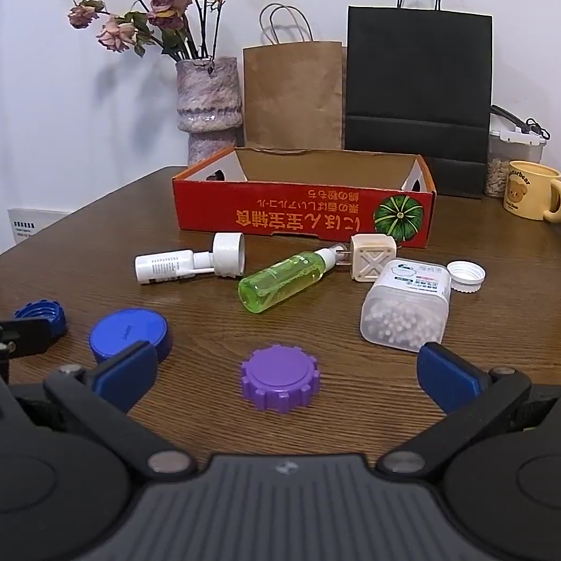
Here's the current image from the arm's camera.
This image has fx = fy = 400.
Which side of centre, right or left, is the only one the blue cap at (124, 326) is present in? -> left
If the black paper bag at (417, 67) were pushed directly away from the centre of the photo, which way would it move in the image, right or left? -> right
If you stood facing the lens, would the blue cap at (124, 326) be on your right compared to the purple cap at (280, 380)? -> yes
